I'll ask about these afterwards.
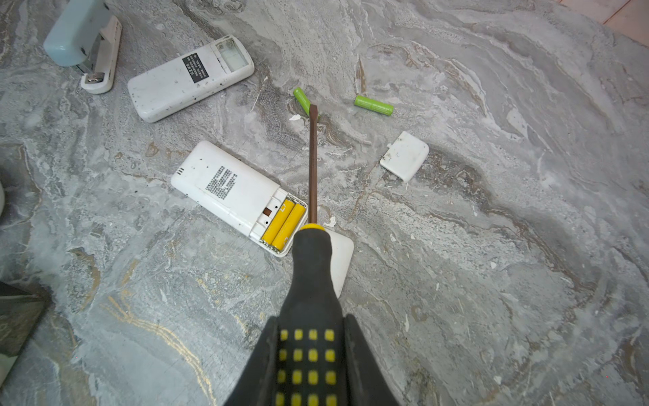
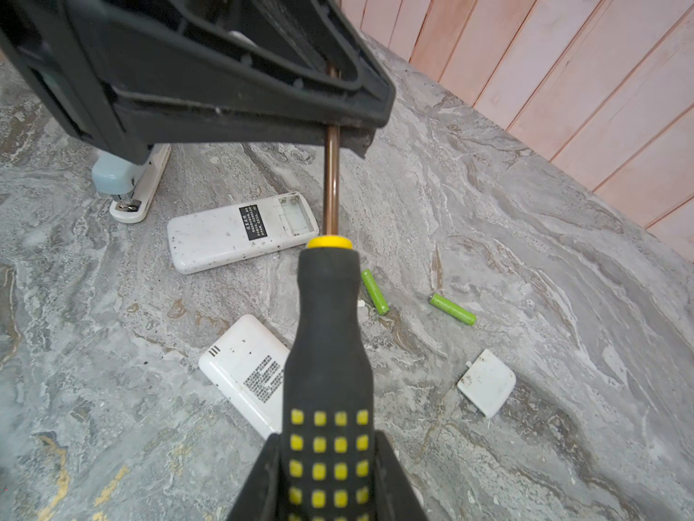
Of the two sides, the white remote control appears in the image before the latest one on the left.
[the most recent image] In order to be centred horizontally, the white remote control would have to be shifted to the right.
